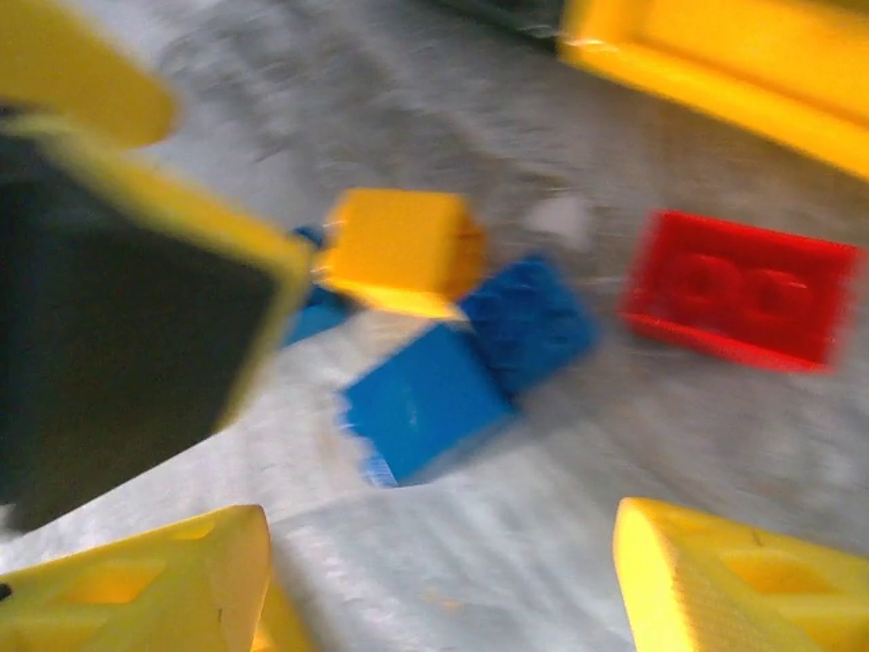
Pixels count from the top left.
What would it take, sideways and vertically, for the arm to point at the yellow brick at 405,251?
(A) 0.4 in left, 1.0 in down
(B) 0.4 in left, 1.0 in up
Answer: (B) 0.4 in left, 1.0 in up
tool tip to the studded blue lego at 532,325, distance please
(A) 0.9 in
(B) 2.9 in
(C) 1.6 in
Answer: (B) 2.9 in
left/right distance from the fingertips to the red lego at 750,295
(A) 3.1 in left
(B) 3.1 in right
Answer: (B) 3.1 in right
Tell me how far into the scene the yellow brick at 405,251 sits, measured from the camera.
(A) 62.9 in
(B) 6.2 in
(C) 13.4 in
(D) 29.0 in
Answer: (B) 6.2 in
